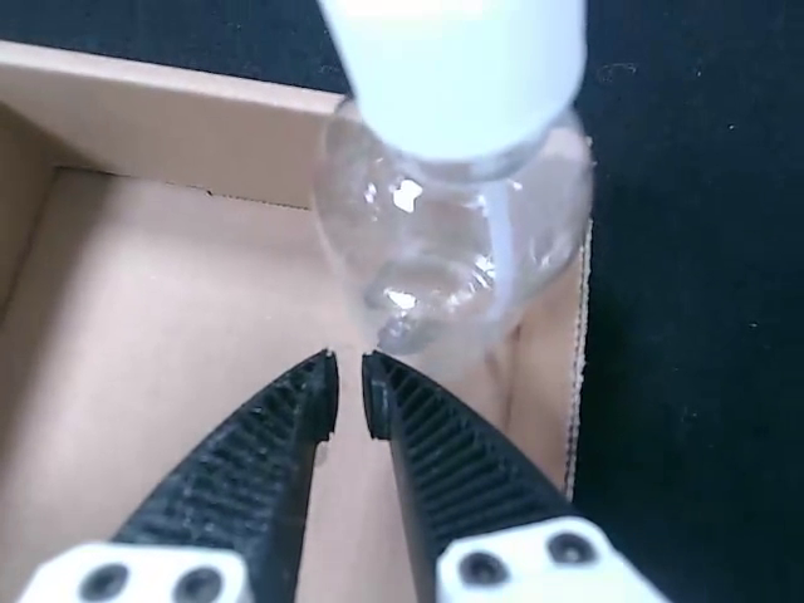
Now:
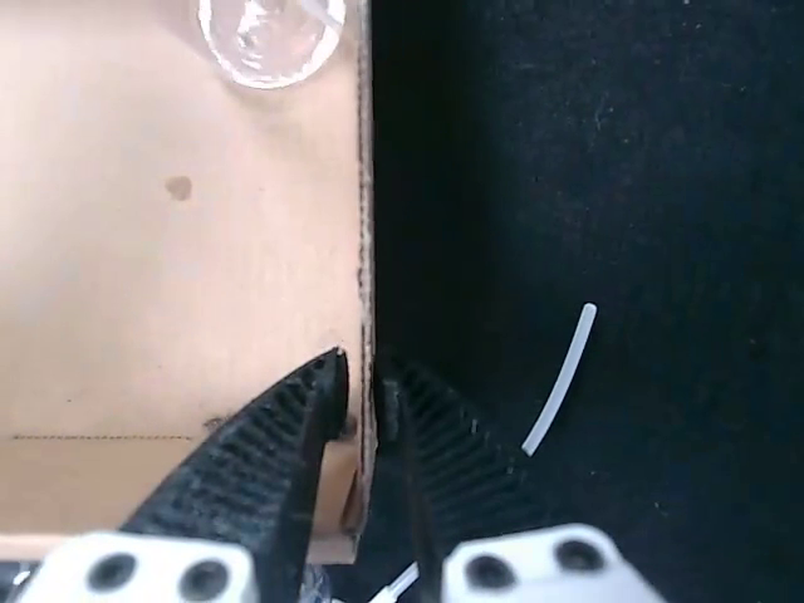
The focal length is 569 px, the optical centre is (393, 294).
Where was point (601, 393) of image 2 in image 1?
out of view
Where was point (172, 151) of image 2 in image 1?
hidden
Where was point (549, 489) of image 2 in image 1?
on the gripper
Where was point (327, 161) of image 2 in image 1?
hidden
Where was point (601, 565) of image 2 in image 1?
on the gripper
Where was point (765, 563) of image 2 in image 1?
out of view
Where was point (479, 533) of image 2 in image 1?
on the gripper
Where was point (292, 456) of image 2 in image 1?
on the gripper
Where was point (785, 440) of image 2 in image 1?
out of view
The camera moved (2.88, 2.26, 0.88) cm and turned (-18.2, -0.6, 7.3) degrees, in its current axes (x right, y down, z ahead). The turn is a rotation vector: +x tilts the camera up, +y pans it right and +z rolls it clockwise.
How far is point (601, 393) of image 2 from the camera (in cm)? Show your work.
In image 1: out of view, so can't triangulate
Depth by eye ≈ 14.9 cm
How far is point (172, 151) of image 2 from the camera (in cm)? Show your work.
In image 1: hidden, so can't triangulate
Depth by eye ≈ 13.8 cm
